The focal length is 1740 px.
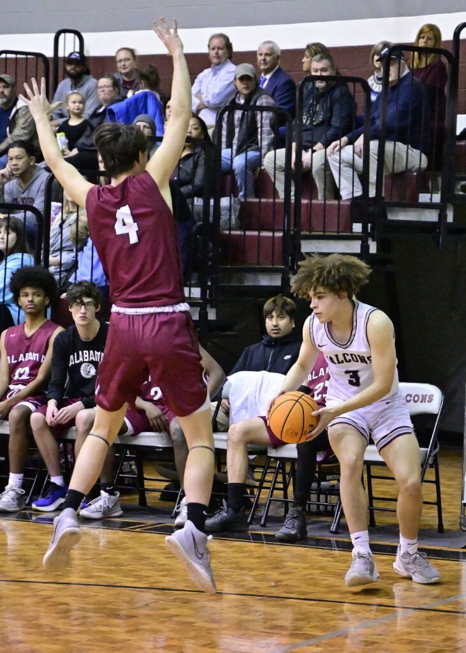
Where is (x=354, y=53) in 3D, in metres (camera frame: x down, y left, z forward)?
(-3.06, -1.36, 19.50)

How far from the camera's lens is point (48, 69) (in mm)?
20616

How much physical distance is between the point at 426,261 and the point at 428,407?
693 centimetres

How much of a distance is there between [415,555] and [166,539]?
2033 mm

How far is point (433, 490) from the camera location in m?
13.9

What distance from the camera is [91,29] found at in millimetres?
21504

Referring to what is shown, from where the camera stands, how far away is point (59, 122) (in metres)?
18.7

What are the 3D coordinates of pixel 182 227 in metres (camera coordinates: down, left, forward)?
(-0.78, 0.40, 13.73)

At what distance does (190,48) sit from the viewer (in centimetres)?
2076

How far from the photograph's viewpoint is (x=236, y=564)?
29.7 feet

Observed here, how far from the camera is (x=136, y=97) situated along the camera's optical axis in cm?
1733

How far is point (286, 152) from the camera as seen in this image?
1373 cm

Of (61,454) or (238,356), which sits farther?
(238,356)

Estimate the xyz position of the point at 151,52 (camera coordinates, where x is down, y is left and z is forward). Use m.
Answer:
(-3.32, 0.99, 21.07)

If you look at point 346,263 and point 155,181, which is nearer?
point 155,181

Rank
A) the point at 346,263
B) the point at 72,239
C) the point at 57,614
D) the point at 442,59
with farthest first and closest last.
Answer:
the point at 442,59 > the point at 72,239 > the point at 346,263 > the point at 57,614

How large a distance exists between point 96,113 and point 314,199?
13.8ft

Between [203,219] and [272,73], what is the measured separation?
13.0 feet

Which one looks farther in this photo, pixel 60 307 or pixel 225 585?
pixel 60 307

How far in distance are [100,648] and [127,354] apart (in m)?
1.39

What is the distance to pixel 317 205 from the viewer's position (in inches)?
570

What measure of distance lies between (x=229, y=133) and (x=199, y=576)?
27.6 ft

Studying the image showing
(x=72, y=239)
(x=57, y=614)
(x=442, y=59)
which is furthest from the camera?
(x=442, y=59)
